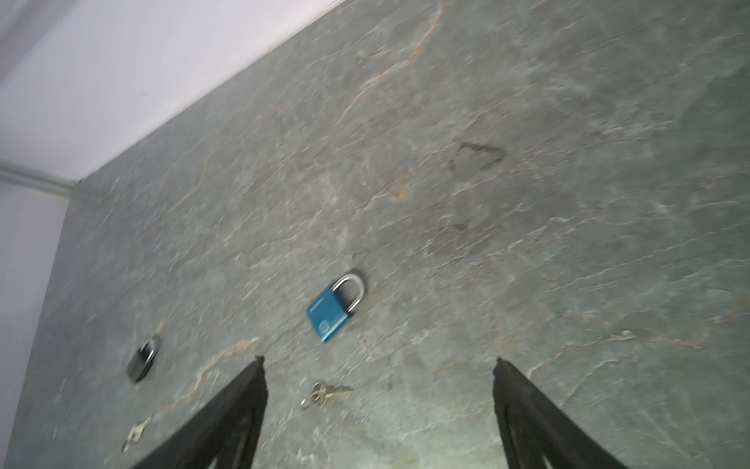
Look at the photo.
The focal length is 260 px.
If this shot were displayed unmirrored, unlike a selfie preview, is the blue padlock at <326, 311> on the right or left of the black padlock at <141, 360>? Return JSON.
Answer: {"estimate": "right"}
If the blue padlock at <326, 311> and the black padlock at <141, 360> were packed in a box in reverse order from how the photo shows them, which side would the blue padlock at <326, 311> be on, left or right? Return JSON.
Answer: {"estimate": "left"}
